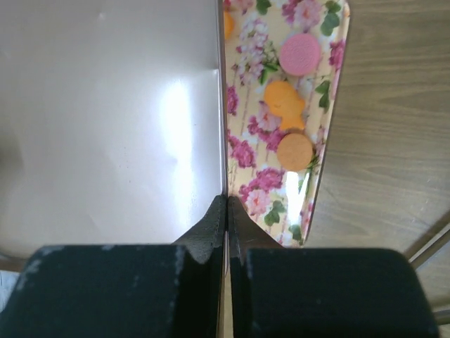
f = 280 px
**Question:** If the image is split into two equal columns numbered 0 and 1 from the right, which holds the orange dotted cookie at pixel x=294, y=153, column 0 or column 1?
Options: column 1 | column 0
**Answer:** column 0

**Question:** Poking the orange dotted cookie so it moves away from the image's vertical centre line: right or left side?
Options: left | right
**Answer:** left

